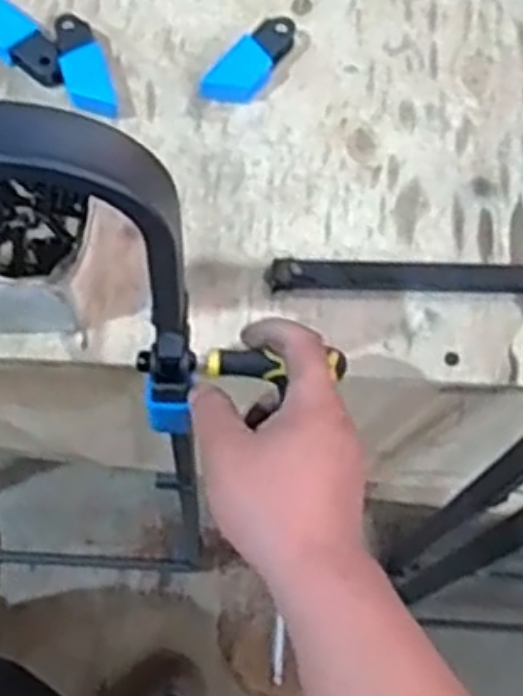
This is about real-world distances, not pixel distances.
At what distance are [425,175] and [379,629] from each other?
0.405 metres

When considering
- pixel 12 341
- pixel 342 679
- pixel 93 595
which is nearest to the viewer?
pixel 342 679

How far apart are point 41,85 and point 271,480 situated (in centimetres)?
41.1

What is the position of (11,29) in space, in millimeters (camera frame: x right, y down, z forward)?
(-196, -249, 735)

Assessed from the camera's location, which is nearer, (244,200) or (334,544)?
(334,544)

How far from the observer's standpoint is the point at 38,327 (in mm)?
686

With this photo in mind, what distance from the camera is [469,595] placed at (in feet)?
5.010

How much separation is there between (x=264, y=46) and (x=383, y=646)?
0.478 metres

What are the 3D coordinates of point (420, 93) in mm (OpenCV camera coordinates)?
(127, -204, 776)

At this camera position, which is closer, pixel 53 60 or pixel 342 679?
pixel 342 679

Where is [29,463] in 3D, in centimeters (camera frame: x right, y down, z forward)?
(-34.6, 17.0, 144.3)

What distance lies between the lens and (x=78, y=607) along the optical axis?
1.397 m

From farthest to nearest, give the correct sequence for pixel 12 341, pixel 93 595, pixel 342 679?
1. pixel 93 595
2. pixel 12 341
3. pixel 342 679

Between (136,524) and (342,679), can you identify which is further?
(136,524)

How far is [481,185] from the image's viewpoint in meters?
0.756

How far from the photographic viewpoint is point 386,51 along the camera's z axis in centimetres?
78.3

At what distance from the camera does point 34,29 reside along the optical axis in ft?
2.413

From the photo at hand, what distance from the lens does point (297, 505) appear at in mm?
489

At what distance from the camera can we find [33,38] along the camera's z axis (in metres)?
0.732

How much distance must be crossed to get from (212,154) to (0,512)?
852mm

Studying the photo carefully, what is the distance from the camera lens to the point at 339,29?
0.784m

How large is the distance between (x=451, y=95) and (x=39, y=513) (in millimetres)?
918

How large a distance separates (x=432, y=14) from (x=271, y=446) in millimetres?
454
